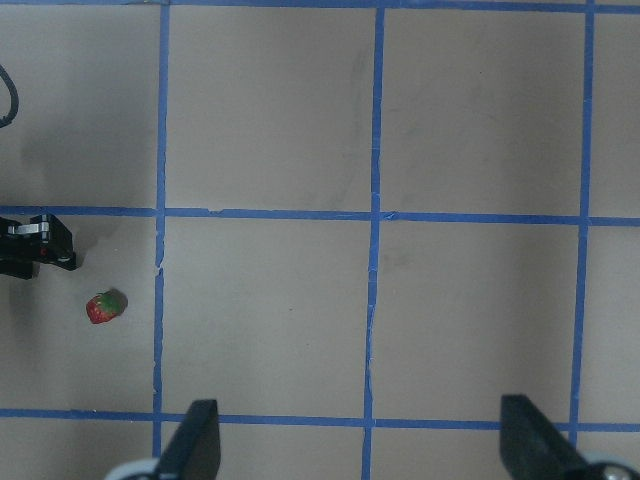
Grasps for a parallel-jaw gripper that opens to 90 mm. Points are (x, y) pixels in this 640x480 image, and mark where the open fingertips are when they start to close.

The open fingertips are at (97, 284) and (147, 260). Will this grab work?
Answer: No

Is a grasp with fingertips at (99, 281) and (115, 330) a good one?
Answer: Yes

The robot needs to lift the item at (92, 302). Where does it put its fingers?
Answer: [[86, 318], [126, 297]]

